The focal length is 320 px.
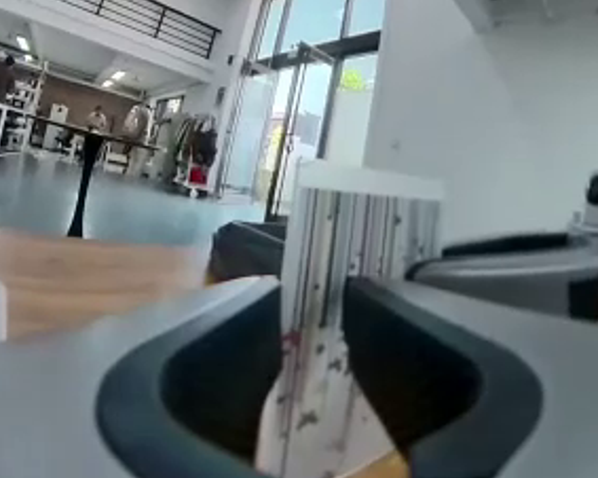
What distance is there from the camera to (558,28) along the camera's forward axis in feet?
5.54

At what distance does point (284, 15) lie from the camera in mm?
4278

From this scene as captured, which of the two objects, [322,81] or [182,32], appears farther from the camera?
[182,32]

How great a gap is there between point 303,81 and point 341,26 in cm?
99.0

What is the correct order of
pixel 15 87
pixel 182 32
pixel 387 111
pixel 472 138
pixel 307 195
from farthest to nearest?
pixel 182 32 → pixel 15 87 → pixel 387 111 → pixel 472 138 → pixel 307 195

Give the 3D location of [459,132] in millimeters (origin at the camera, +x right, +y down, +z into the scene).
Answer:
(1381, -834, 2436)

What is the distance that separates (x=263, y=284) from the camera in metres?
0.11

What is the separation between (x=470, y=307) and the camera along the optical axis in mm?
90

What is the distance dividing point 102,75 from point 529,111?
21.732 ft

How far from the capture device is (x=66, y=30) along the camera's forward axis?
3.57 meters

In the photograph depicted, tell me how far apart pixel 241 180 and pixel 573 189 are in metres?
3.80

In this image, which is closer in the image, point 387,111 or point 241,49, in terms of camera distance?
point 387,111

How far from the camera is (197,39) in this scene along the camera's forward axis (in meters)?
4.89

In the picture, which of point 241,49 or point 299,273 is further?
point 241,49

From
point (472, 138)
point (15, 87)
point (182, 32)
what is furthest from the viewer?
point (182, 32)

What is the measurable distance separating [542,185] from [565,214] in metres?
0.28

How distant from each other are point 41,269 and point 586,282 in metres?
0.70

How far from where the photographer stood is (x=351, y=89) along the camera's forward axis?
11.717 ft

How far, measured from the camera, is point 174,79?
17.133ft

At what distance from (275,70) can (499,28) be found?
319.9cm

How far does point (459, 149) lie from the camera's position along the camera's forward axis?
8.065ft

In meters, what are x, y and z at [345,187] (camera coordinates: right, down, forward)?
(0.017, -0.018, 0.116)

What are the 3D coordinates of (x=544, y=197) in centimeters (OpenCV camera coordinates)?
(179.9, -18.0, 203.7)
